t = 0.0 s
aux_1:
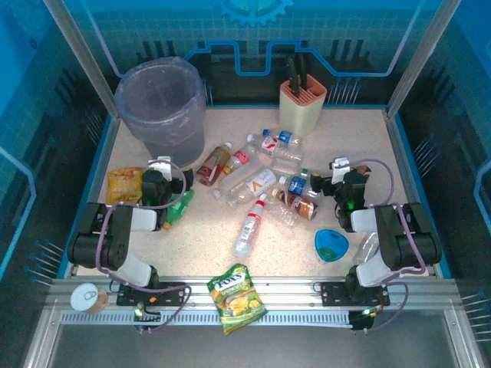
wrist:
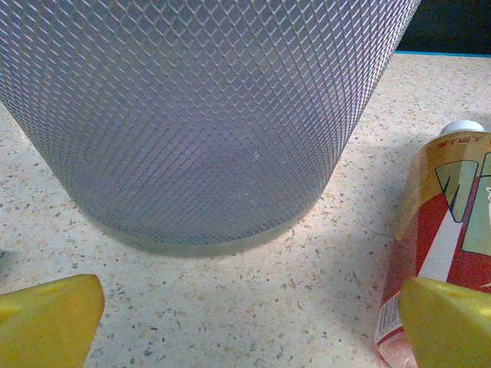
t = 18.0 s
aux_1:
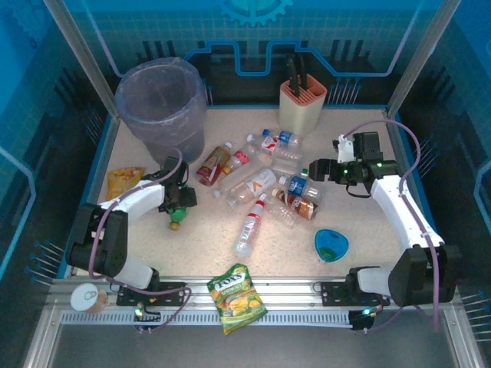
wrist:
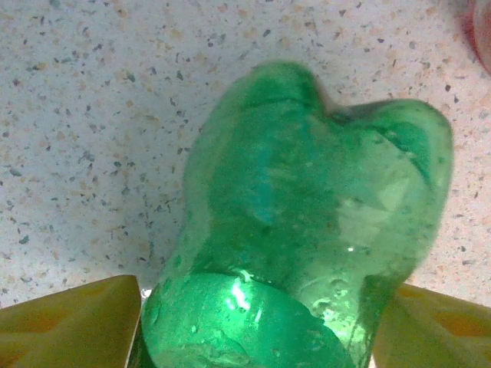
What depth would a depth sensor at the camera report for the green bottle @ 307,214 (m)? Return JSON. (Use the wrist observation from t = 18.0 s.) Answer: {"value_m": 0.072}
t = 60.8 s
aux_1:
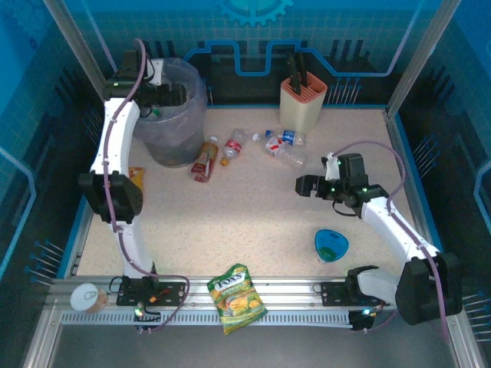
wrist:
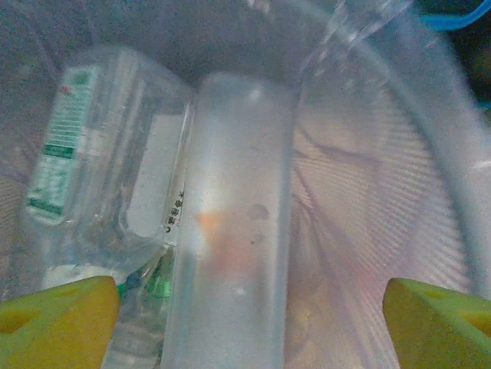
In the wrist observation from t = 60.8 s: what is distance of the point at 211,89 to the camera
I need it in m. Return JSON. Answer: {"value_m": 0.164}
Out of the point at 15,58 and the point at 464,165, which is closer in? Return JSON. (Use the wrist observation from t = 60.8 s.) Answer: {"value": "point at 464,165"}
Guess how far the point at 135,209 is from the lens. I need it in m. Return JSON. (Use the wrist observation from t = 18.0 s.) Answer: {"value_m": 0.110}
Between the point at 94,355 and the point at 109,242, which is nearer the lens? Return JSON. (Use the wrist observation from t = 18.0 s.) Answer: {"value": "point at 94,355"}
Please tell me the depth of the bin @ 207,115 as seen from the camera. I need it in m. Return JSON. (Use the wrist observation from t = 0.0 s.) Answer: {"value_m": 0.100}
